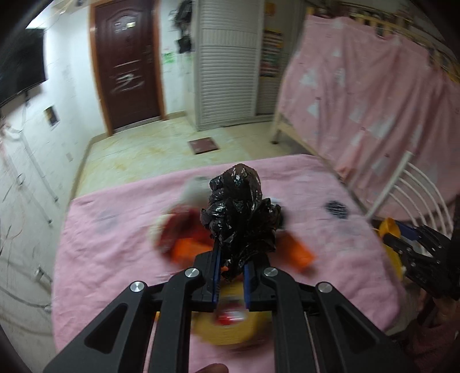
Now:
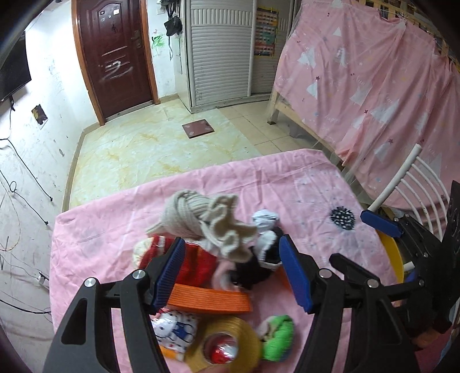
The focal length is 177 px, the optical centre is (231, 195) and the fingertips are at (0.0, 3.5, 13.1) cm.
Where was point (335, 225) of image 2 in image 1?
[330, 214]
